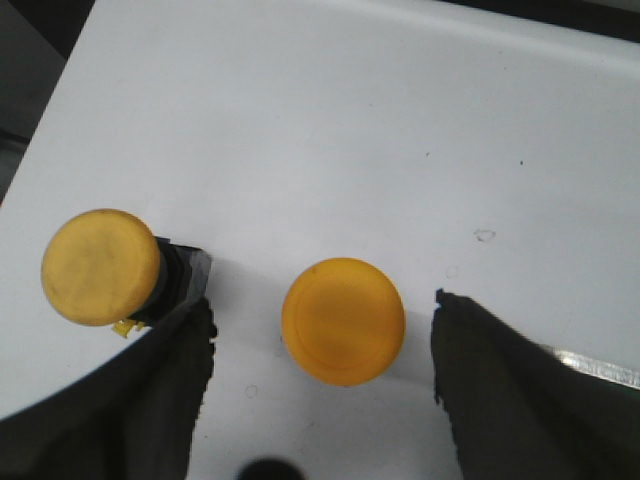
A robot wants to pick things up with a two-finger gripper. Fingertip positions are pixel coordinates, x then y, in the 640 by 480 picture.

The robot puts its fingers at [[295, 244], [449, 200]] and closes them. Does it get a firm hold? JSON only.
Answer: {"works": false, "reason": "slips"}

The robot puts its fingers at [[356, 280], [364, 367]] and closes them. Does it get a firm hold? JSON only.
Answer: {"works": false, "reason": "too_narrow"}

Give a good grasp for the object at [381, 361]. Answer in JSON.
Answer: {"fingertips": [[263, 349], [425, 300]]}

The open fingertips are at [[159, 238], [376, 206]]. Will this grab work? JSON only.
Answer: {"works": false, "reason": "finger_hits_object"}

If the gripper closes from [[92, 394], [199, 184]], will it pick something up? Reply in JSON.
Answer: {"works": true}

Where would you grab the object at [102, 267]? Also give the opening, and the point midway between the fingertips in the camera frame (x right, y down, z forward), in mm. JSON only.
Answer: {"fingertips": [[101, 357], [166, 204]], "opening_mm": 61, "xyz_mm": [-71, 23, 188]}

